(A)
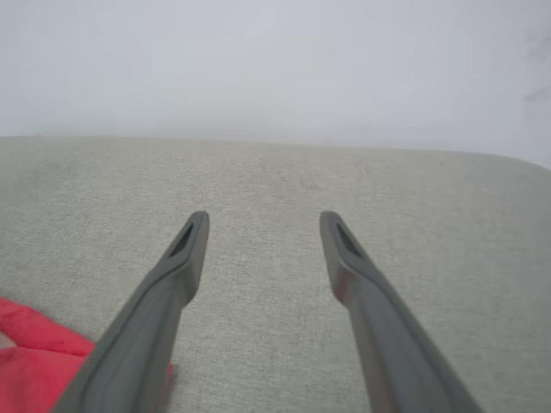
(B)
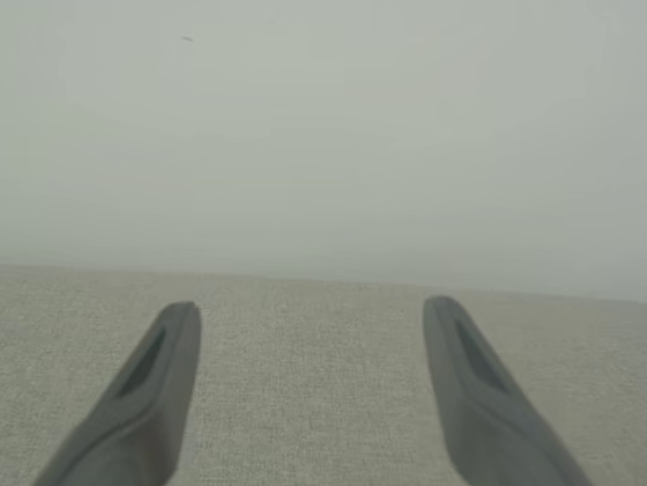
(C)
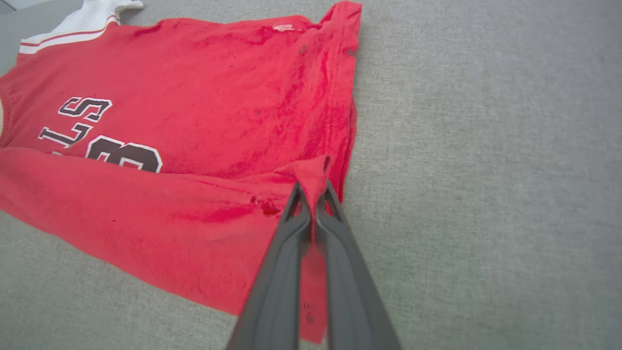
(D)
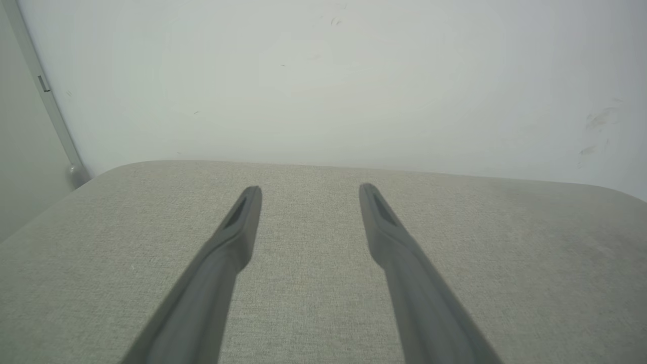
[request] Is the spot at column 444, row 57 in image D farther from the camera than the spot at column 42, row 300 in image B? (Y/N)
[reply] Y
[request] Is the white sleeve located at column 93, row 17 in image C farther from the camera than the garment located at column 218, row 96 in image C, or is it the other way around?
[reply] the white sleeve
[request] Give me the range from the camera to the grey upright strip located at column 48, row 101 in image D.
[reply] ~563 mm
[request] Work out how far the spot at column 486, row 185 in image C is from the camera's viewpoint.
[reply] ~147 mm
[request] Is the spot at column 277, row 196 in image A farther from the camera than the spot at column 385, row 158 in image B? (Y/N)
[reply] N
